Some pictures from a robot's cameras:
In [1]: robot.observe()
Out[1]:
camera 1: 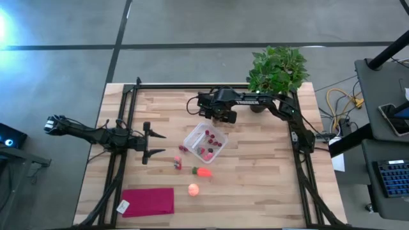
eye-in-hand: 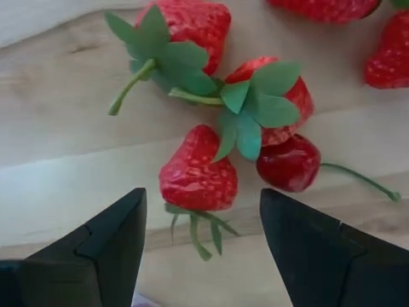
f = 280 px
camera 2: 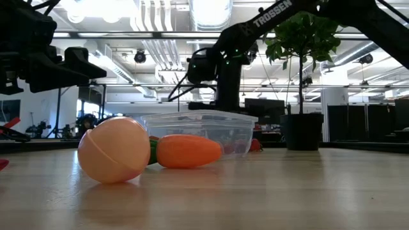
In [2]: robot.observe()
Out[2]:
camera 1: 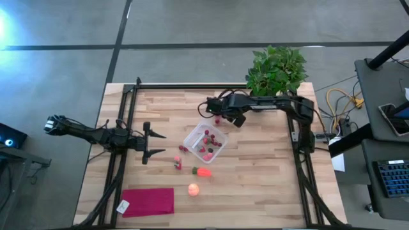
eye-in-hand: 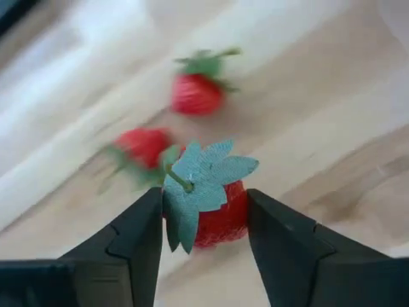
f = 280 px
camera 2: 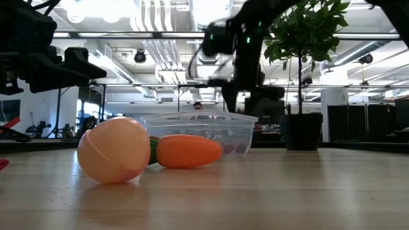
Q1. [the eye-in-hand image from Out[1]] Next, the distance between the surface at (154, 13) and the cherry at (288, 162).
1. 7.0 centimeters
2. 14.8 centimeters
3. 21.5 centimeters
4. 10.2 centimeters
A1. 1. 7.0 centimeters

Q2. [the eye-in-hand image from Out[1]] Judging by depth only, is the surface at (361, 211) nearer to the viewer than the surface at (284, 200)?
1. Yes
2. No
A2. 2. No

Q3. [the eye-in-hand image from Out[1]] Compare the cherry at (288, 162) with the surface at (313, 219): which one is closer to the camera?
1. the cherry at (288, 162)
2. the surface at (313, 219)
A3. 2. the surface at (313, 219)

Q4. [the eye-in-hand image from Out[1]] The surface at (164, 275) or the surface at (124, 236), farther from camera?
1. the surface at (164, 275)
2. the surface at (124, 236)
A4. 1. the surface at (164, 275)

